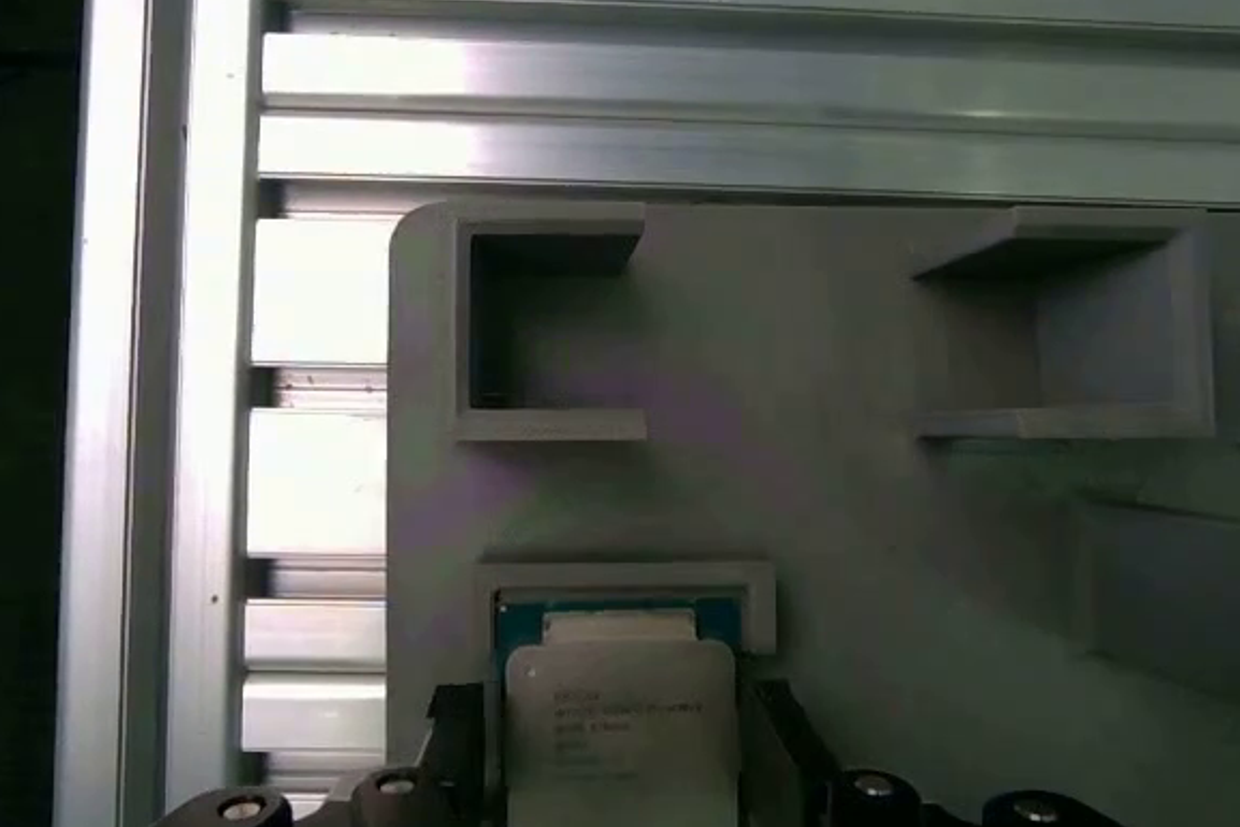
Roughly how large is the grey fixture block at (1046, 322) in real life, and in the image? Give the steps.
Physical size ≈ 4.8 cm
Endpoints: (940, 322), (1208, 322)
Apparent size = 1208 - 940 = 268 px
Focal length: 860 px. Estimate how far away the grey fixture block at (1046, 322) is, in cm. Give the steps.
Distance from the camera = focal length · physical size / apparent size = 860 · 4.8 / 268 = 15.4 cm
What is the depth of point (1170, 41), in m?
0.190
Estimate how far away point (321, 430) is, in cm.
18.1
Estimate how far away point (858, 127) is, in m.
0.187
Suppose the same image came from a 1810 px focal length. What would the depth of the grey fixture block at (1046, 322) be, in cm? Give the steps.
Distance from the camera = focal length · physical size / apparent size = 1810 · 4.8 / 268 = 32.4 cm
